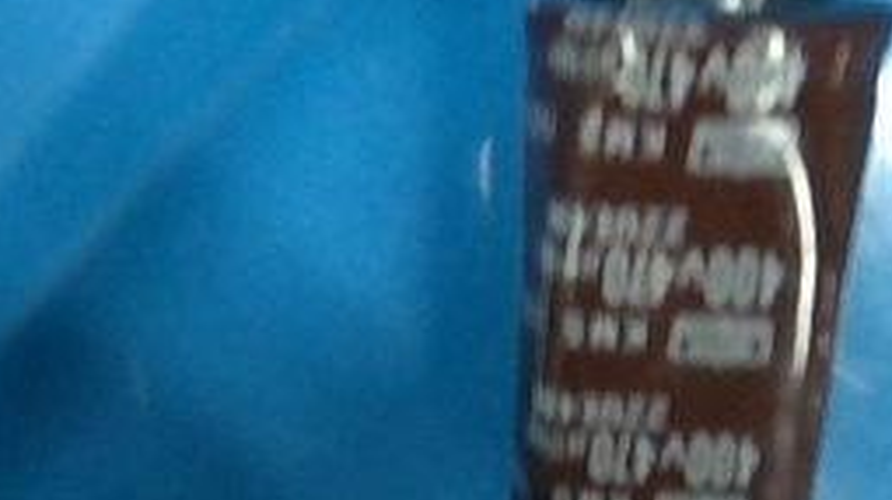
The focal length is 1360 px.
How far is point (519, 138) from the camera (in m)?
0.132
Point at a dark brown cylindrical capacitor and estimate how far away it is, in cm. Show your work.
Position in the image: (694, 103)
Edges: (524, 323), (832, 339)
Apparent span = √((832 - 524)² + (339 - 323)²) = 308 px
Real span ≈ 2.5 cm
Distance from the camera = focal length × real span / apparent span = 1360 × 2.5 / 308 = 11.0 cm
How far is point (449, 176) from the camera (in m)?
0.134
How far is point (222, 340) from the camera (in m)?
0.143
